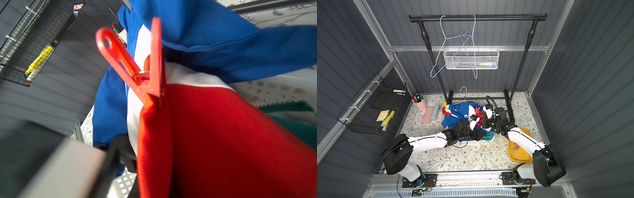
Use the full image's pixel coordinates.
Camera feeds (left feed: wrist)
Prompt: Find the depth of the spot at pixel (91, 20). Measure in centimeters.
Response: 57.0 centimeters

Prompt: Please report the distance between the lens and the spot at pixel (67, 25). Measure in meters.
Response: 0.406 meters

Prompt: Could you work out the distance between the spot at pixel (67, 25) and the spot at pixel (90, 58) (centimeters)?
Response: 21.7 centimeters

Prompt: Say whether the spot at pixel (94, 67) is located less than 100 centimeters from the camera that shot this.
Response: yes

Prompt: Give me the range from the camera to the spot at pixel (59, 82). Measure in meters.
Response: 0.565 meters

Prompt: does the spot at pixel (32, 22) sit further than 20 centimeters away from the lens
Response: yes

